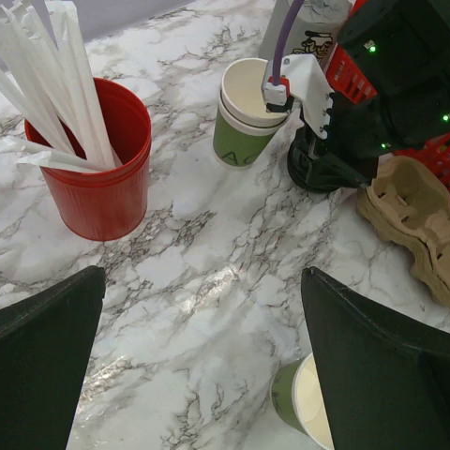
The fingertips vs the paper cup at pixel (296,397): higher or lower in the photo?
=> higher
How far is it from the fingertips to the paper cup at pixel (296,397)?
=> 212 millimetres
